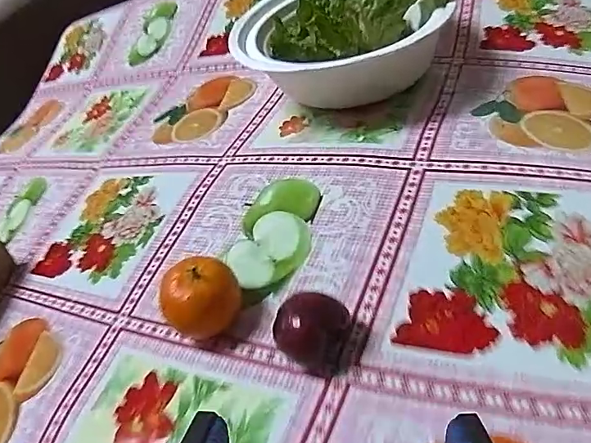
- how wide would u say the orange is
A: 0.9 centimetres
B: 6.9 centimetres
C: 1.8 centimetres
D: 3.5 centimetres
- D
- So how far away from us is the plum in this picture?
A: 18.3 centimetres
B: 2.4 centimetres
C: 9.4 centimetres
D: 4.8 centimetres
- A
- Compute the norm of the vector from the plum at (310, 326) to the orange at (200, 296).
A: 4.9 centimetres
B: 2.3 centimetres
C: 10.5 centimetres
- A
